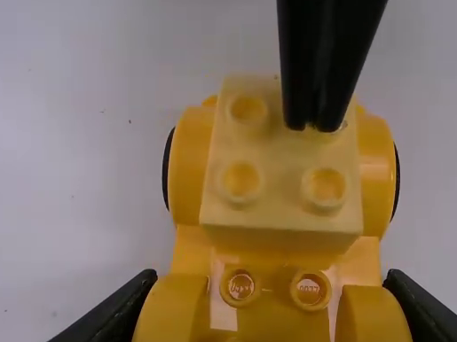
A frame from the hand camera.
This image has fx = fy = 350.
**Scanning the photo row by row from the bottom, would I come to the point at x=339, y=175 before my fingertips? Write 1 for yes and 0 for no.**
0

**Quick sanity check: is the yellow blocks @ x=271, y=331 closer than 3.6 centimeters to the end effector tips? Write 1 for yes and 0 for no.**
1

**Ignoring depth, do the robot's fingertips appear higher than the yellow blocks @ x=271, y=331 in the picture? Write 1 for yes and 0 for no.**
1

